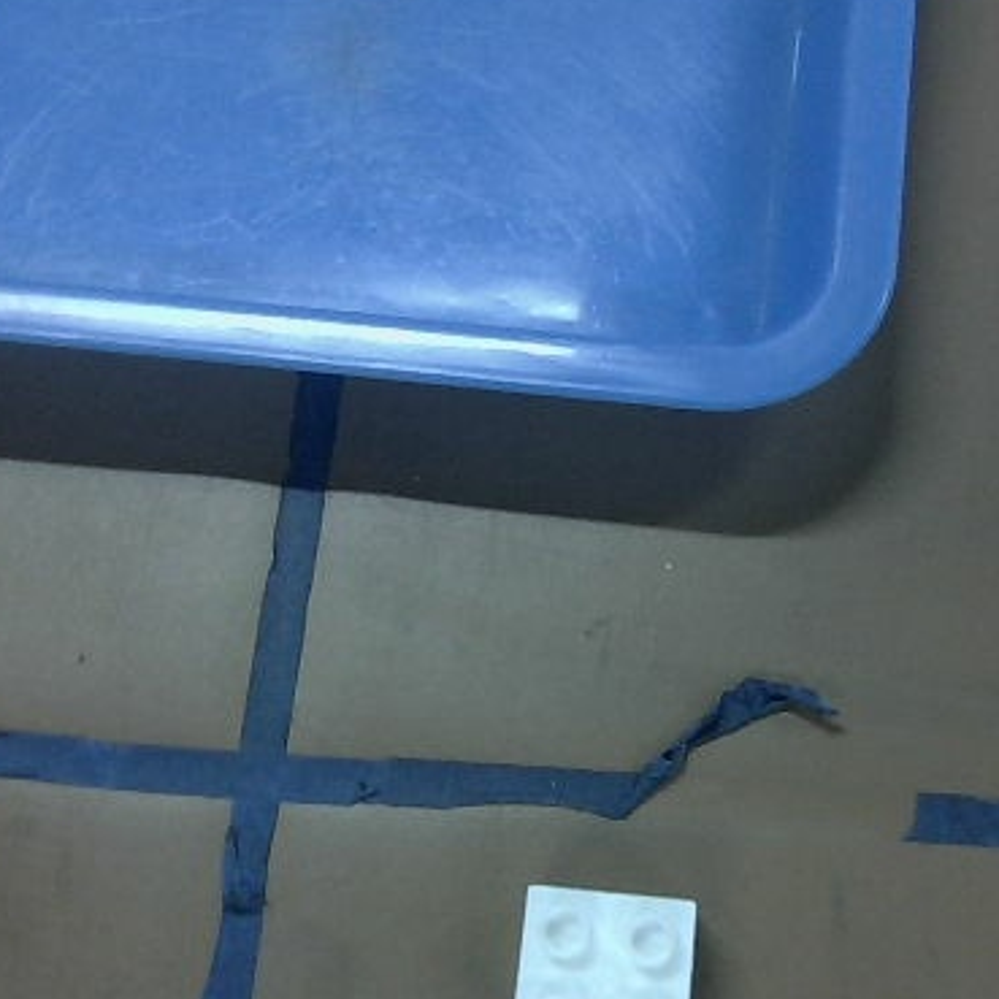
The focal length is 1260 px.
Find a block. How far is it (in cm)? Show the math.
Location: (605, 959)
Opposite edges: (519, 975), (689, 992)
Span in the image = sqrt((689 - 519)**2 + (992 - 975)**2) = 171 px
Real span ~ 3.1 cm
Depth = focal length * real span / span in the image = 1260 * 3.1 / 171 = 22.8 cm
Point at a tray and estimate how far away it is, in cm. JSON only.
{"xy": [580, 177], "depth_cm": 30.2}
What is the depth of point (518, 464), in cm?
28.1
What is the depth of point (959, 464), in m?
0.279
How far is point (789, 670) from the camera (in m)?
0.267
